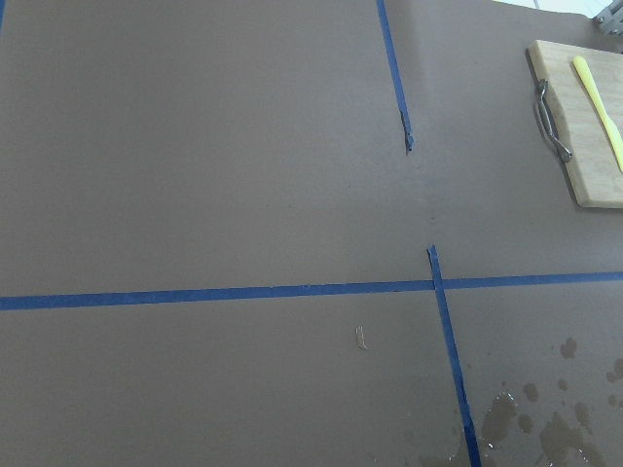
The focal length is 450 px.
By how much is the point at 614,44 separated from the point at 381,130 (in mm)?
444

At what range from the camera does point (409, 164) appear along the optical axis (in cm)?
48.6

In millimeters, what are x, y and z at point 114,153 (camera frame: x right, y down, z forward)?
(-173, -73, 397)

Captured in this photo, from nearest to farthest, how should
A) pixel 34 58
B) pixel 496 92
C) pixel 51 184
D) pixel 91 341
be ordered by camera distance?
pixel 91 341
pixel 51 184
pixel 34 58
pixel 496 92

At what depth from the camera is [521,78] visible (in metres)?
0.59

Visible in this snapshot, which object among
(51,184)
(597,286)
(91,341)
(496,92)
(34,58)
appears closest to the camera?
(91,341)

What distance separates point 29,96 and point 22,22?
0.267 ft

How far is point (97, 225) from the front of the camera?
372 millimetres

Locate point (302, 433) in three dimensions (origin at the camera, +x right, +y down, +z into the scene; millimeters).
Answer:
(-8, 158, 362)

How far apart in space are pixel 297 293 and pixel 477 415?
0.649 feet

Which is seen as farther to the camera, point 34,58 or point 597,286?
point 597,286

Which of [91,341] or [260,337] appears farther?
[260,337]

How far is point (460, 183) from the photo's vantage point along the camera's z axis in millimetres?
498

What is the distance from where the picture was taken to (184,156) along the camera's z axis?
0.41 metres

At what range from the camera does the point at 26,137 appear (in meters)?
0.38

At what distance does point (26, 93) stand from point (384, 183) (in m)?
0.34

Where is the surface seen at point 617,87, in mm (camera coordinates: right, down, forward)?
(416, -203, 612)

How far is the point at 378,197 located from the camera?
460 millimetres

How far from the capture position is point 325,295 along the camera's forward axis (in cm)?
40.8

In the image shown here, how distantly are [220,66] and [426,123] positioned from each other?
234 mm

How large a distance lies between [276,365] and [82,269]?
173 mm

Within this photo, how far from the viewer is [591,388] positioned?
454 millimetres

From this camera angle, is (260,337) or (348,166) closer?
(260,337)
